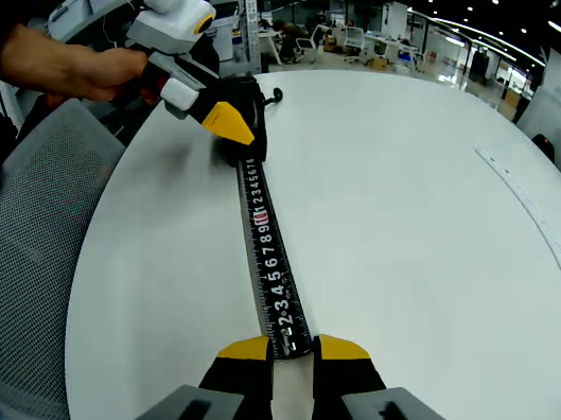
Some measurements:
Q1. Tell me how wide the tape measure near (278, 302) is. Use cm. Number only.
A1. 2.4

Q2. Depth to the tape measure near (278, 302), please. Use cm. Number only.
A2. 12.3

